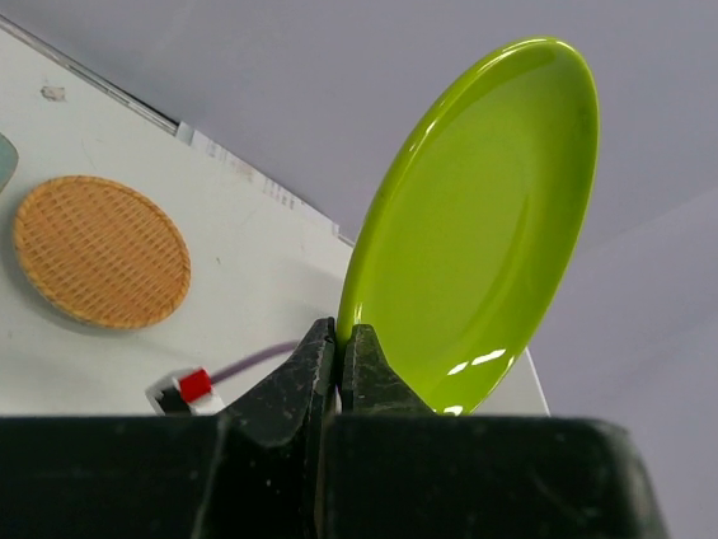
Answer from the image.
**Question:** Compute the depth of the spot at pixel 342,145 in camera coordinates. (Unit: inches) Just the number.
**Answer:** 31

**Question:** I want to know how far the spot at pixel 342,145 is from the spot at pixel 215,443. (Unit: inches) Just the number.
**Answer:** 30

**Question:** Which one is closer up, the spot at pixel 215,443 or the spot at pixel 458,257?
**Answer:** spot at pixel 215,443

**Question:** what's the real distance the spot at pixel 458,257 to the spot at pixel 366,376
(Unit: inches) Just the number.
**Answer:** 4

**Question:** Give me the range from the camera to the spot at pixel 627,187. (Unit: inches) Just the number.
**Answer:** 35

**Question:** From the camera, how far is the spot at pixel 62,197 in inches? Just the number.
**Answer:** 20

